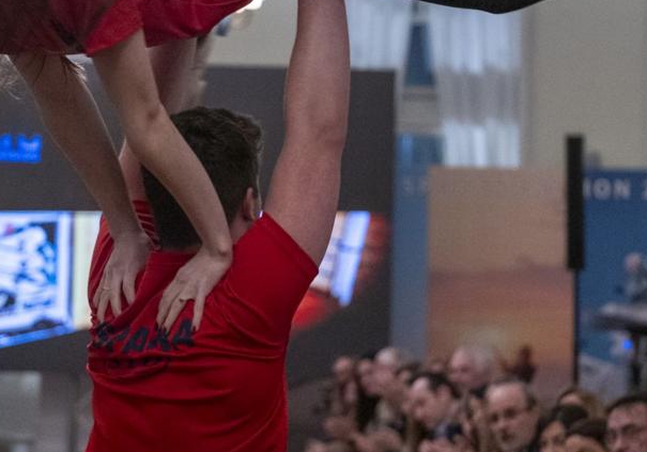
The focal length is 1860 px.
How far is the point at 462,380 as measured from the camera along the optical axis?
850 cm

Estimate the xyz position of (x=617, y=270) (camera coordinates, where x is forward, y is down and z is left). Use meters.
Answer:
(12.00, 0.29, -1.88)

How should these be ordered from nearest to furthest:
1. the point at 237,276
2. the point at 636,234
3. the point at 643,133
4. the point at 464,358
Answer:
the point at 237,276, the point at 464,358, the point at 636,234, the point at 643,133

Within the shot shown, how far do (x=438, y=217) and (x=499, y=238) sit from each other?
0.45m

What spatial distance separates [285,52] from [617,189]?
11.8ft

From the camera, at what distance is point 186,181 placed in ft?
7.00

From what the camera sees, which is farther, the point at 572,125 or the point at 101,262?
the point at 572,125

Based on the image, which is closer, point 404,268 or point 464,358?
point 464,358

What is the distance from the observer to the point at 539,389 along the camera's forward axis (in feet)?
40.0

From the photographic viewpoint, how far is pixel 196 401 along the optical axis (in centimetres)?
207

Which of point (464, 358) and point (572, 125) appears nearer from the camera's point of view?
point (464, 358)

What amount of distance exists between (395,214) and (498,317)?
1770 millimetres

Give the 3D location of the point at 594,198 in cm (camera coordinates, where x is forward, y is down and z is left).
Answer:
(1213, -18, -174)

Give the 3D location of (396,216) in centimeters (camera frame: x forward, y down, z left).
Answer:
(1378, -7, -54)

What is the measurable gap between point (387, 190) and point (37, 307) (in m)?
2.25

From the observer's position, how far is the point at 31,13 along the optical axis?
2113 millimetres

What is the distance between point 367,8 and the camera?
15157mm

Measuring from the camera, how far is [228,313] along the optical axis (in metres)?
2.08

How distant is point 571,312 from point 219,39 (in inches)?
164

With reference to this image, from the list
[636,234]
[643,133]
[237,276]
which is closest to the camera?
[237,276]

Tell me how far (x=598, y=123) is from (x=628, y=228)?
309 centimetres

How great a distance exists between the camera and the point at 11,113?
1102 cm

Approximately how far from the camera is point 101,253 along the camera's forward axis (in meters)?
2.37
